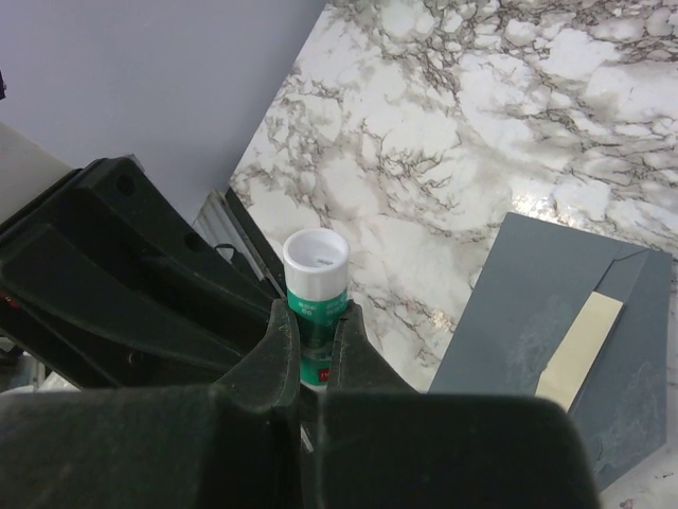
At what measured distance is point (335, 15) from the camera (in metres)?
0.640

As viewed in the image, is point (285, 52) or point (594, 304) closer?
point (594, 304)

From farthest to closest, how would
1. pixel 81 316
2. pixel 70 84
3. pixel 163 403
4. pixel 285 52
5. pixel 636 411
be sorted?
pixel 285 52
pixel 70 84
pixel 636 411
pixel 81 316
pixel 163 403

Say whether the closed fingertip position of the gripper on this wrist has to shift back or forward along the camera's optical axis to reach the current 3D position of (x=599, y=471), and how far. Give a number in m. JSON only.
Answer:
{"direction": "forward", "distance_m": 0.111}

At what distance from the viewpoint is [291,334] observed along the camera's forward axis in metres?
0.111

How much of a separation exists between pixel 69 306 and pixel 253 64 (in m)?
0.663

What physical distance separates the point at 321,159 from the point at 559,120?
1.019ft

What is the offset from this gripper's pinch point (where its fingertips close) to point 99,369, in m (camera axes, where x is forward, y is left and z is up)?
(0.005, 0.085, -0.023)

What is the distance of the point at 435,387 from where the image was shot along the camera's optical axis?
1.218 feet

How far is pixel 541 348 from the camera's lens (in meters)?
0.314

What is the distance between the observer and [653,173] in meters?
0.292

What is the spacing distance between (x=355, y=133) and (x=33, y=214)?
0.444 meters

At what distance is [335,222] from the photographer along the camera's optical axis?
0.523 m

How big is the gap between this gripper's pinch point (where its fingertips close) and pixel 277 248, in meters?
0.459

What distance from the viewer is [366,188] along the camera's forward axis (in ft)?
1.634

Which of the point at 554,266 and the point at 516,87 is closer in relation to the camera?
the point at 554,266

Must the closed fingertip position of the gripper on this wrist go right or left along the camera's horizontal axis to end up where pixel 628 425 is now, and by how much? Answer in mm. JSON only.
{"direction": "right", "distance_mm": 183}

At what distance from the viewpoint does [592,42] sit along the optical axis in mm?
346

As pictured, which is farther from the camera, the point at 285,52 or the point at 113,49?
the point at 285,52

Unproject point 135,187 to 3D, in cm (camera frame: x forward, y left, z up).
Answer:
(15.5, 7.8, 2.6)

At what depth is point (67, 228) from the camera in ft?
0.463

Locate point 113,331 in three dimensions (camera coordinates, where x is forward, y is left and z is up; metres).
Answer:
(0.139, 0.077, -0.025)

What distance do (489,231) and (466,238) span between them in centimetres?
2.3

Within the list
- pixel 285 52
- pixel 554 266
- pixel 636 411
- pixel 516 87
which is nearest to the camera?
pixel 636 411

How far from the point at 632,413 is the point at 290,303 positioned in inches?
9.62

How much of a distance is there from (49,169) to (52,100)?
57.0cm

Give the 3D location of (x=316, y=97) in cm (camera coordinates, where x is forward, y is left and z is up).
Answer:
(62.1, 3.8, 23.9)
